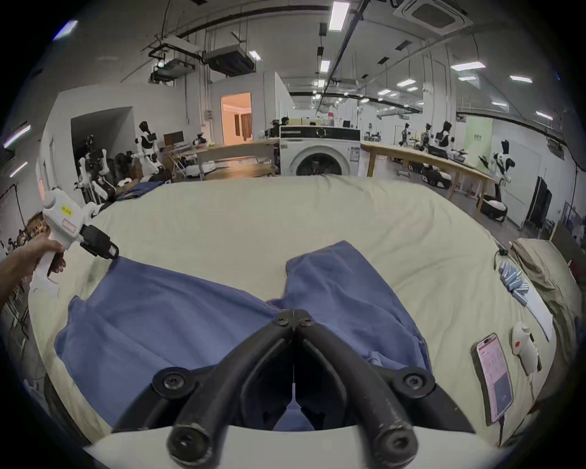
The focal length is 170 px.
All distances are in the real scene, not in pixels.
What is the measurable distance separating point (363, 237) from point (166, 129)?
619.1 centimetres

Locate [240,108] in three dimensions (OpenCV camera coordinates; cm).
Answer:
(-197.6, -475.8, 523.1)

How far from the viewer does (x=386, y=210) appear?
1.634 ft

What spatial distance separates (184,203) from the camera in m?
0.609

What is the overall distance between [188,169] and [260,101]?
3.597 metres

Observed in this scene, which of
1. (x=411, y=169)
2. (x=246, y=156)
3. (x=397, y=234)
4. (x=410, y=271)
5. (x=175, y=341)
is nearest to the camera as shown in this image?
(x=175, y=341)

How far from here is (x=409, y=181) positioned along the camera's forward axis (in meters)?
3.169

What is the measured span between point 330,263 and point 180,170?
481.8 cm

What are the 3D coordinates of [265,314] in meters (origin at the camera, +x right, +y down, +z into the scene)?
(-0.038, 0.109, 0.222)

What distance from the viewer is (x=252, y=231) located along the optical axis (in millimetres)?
413

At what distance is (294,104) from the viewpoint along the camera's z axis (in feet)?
20.138

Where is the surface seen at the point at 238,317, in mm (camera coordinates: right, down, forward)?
(-76, 115, 216)

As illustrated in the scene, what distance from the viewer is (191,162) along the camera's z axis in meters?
3.235

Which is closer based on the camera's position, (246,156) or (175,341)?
(175,341)

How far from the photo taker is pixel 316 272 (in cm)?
27.4

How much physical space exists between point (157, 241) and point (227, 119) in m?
6.960

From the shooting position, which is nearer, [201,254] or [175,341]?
[175,341]

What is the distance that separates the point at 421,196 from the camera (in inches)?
25.09

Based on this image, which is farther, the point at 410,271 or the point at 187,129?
the point at 187,129

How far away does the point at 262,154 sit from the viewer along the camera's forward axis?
1367mm

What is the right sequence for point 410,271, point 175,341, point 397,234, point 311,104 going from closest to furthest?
1. point 175,341
2. point 410,271
3. point 397,234
4. point 311,104

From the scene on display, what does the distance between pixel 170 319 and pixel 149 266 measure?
16.4 centimetres

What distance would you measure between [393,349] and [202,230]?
1.555ft
